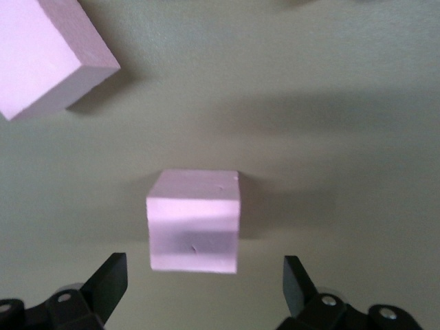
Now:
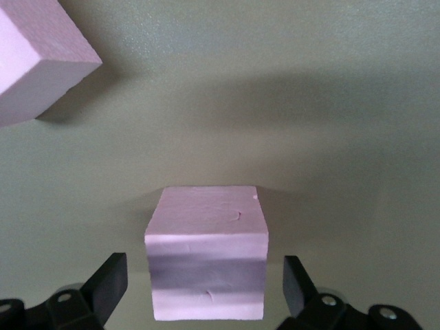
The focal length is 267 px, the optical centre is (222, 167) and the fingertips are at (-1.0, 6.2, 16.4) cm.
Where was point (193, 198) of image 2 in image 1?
[186, 176]
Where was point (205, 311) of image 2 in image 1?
[191, 262]
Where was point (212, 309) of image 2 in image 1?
[196, 261]
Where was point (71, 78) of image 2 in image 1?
[97, 79]
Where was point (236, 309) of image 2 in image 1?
[215, 263]
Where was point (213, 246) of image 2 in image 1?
[198, 208]
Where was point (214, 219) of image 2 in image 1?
[200, 191]
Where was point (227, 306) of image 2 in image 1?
[208, 259]
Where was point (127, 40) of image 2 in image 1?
[140, 51]
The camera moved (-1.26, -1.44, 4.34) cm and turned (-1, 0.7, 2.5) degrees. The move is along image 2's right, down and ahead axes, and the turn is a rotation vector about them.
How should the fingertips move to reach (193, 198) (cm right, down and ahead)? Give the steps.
Same point in image 1: (186, 176)
Lens distortion: small
Without the rotation = (186, 176) rotated by (1, -0.7, -2.5) degrees = (183, 173)
Shift in y = 173 - 198 = -25 px
Pixels from centre = 173 - 167 = 6 px
Depth = (focal length * move down - pixels from centre * move ahead) / shift = (267 * (-1.44) - 6 * 4.34) / (-25) = (-384.48 - 26.04) / (-25) = -410.52 / (-25) = 16.4 cm
Right of the camera = (x - centre x) * depth / focal length = (193 - 222) * 16.4 / 267 = -1.8 cm
Down from the camera = (y - centre y) * depth / focal length = (198 - 167) * 16.4 / 267 = 1.9 cm
Offset = (right, down, depth) - fingertips = (-1.8, 1.9, 16.4) - (-1.0, 6.2, 16.4) = (-0.8, -4.3, 0.0) cm
Between the fingers? no
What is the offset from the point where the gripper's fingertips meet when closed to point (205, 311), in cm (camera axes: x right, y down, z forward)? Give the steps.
Same point in image 1: (191, 262)
Lens distortion: small
Without the rotation = (191, 262) rotated by (1, -0.7, -2.5) degrees = (192, 258)
Shift in y = 258 - 311 = -53 px
Pixels from centre = 258 - 167 = 91 px
Depth = (focal length * move down - pixels from centre * move ahead) / shift = (267 * (-1.44) - 91 * 4.34) / (-53) = (-384.48 - 394.94) / (-53) = -779.42 / (-53) = 14.7 cm
Right of the camera = (x - centre x) * depth / focal length = (205 - 222) * 14.7 / 267 = -0.9 cm
Down from the camera = (y - centre y) * depth / focal length = (311 - 167) * 14.7 / 267 = 7.9 cm
Offset = (right, down, depth) - fingertips = (-0.9, 7.9, 14.7) - (-1.0, 6.2, 16.4) = (0.1, 1.7, -1.7) cm
Between the fingers? maybe
